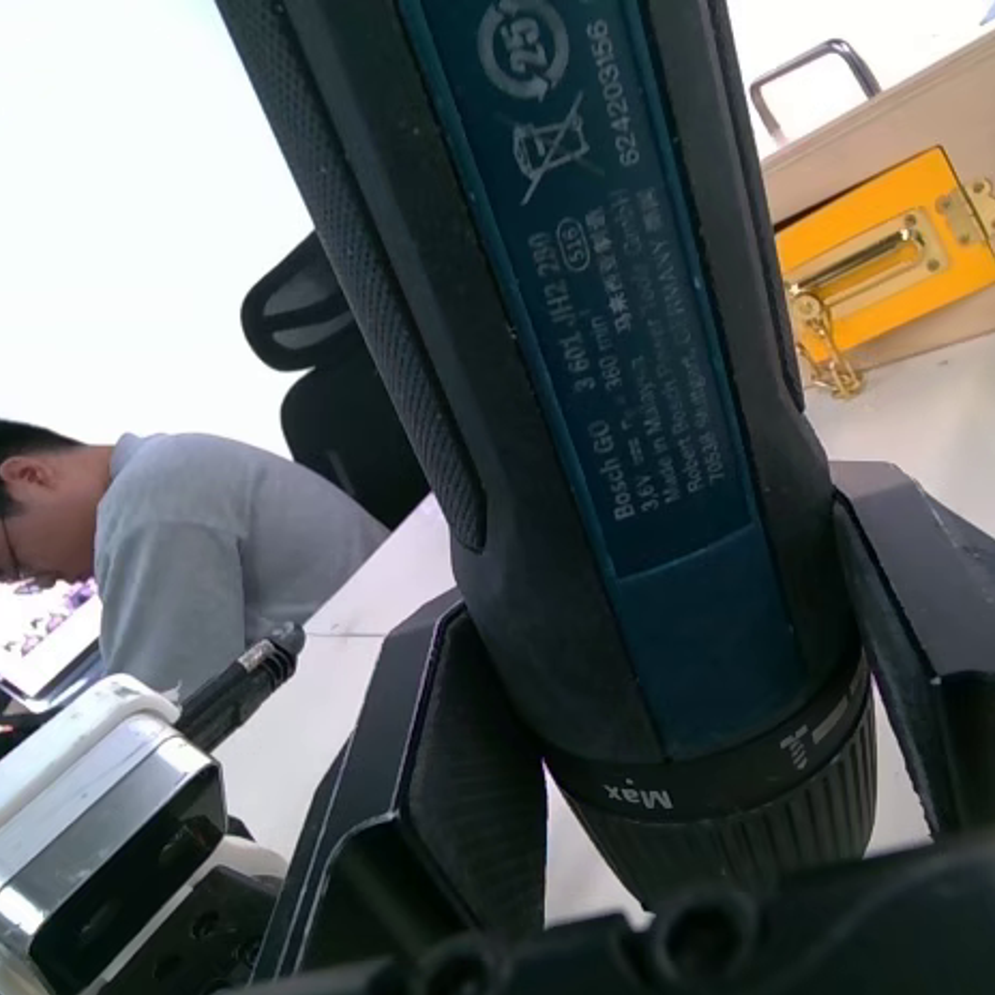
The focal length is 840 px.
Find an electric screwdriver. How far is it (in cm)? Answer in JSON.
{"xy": [530, 181], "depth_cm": 5.6}
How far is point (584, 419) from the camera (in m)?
0.061
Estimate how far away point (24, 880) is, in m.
0.129
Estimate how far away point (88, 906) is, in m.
0.135
